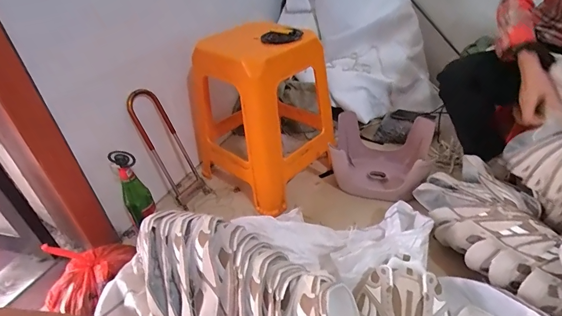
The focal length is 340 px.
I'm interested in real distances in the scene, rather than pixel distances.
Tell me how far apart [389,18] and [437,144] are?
0.550m

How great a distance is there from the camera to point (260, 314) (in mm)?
559

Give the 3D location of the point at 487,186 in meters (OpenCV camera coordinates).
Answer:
(0.524, 0.073, 0.856)

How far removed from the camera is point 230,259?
0.623 m

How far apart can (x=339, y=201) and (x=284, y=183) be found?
17.9 cm

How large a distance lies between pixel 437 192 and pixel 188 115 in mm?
869

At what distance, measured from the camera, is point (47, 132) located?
73.3 cm

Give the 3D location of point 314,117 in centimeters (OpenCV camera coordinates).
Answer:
(12.5, -15.3, 126.8)

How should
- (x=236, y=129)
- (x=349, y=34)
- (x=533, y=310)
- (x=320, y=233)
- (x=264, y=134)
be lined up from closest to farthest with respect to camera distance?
1. (x=533, y=310)
2. (x=320, y=233)
3. (x=264, y=134)
4. (x=236, y=129)
5. (x=349, y=34)

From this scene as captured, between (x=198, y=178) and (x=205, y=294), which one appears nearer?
(x=205, y=294)

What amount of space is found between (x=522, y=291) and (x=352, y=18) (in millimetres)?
1126

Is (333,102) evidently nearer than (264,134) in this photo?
No

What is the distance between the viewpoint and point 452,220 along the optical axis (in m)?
0.820

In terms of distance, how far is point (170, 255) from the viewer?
26.29 inches

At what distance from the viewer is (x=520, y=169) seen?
0.800 meters

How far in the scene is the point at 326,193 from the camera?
3.427 feet

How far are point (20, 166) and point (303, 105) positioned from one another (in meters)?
0.901

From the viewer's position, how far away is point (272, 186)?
1000 millimetres

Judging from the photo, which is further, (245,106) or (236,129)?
(236,129)

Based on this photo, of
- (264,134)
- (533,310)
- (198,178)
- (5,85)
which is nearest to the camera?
(533,310)

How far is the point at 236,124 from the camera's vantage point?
3.736ft

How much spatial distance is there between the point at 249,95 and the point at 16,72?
0.478 meters

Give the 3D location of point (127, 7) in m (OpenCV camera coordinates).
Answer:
(-0.158, -0.156, 0.349)
